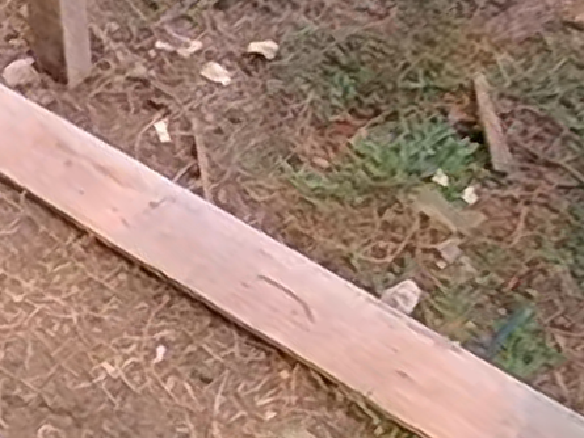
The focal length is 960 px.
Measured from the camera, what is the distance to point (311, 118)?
102.8cm

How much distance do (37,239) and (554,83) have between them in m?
0.590

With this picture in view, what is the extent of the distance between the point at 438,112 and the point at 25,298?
486 mm

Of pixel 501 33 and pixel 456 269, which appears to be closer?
pixel 456 269

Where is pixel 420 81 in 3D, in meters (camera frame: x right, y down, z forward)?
(0.138, -0.149, 1.069)

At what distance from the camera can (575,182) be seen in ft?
3.214

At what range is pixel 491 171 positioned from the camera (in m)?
0.990

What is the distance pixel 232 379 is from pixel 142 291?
0.117 meters

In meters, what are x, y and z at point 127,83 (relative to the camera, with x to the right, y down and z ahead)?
(-0.177, -0.146, 1.025)

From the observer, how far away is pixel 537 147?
40.21 inches

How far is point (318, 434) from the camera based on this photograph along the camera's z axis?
0.767 meters

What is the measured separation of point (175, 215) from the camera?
87.2 centimetres

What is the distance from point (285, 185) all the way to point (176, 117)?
0.144 meters

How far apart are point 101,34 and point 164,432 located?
0.500 metres

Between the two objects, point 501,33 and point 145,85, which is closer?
point 145,85

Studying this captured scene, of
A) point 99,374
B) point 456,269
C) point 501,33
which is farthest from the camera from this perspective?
point 501,33

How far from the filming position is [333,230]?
36.00 inches

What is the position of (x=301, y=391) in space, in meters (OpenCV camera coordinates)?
(0.007, 0.143, 0.792)

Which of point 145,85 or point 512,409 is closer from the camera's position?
point 512,409

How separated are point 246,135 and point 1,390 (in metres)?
0.386

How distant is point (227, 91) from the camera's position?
3.404 feet

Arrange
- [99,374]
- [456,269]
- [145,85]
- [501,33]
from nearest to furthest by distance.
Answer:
[99,374], [456,269], [145,85], [501,33]

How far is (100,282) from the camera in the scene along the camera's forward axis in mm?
840
